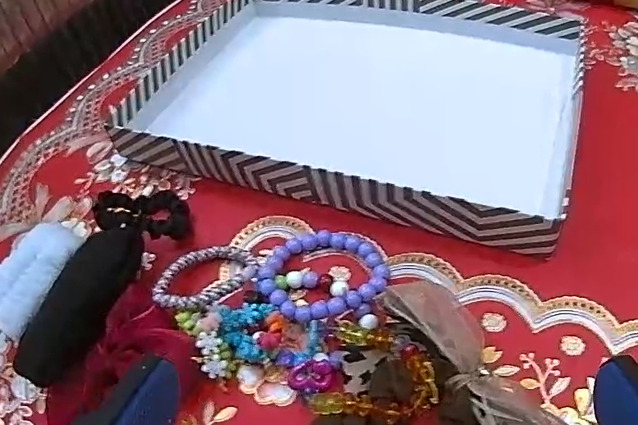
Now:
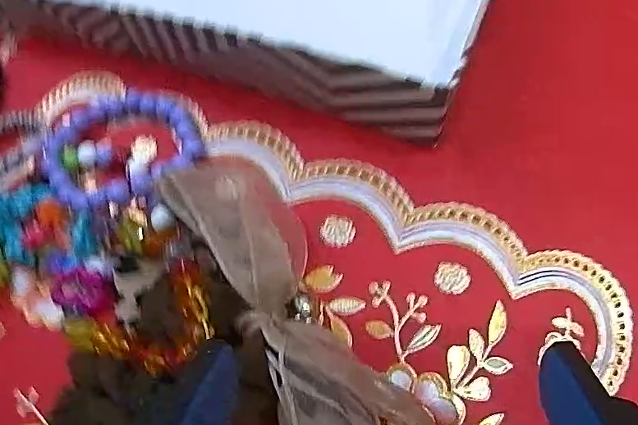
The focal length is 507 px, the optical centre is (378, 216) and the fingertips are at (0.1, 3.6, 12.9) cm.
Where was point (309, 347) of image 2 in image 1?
[500, 392]
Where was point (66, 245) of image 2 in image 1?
[300, 345]
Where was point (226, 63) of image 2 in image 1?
[397, 209]
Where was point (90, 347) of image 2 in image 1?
[338, 411]
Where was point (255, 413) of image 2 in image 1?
out of view
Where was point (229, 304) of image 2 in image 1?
[443, 372]
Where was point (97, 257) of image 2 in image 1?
[322, 352]
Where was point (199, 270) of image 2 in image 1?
[419, 352]
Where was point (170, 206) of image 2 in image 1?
[393, 313]
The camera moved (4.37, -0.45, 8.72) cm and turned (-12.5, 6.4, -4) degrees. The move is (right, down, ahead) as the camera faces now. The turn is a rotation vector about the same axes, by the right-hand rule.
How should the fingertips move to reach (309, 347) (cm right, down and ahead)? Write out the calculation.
In image 1: (500, 392)
Lens distortion: too large to triangulate
Depth ~ 13.5 cm
Right of the camera = (x - centre x) * depth / focal length = (309 - 378) * 13.5 / 507 = -1.8 cm
Down from the camera = (y - centre y) * depth / focal length = (347 - 216) * 13.5 / 507 = 3.5 cm
Offset = (right, down, depth) - fingertips = (-1.8, 3.5, 13.5) - (0.1, 3.6, 12.9) = (-1.9, -0.1, 0.6) cm
Would closing now pinch that exact spot? maybe
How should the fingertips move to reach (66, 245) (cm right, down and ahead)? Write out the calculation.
In image 1: (300, 345)
Lens distortion: too large to triangulate
Depth ~ 16.4 cm
Right of the camera ~ -11.7 cm
Down from the camera ~ 1.1 cm
Offset = (right, down, depth) - fingertips = (-11.7, 1.1, 16.4) - (0.1, 3.6, 12.9) = (-11.8, -2.5, 3.5) cm
Would closing now pinch that exact spot? no
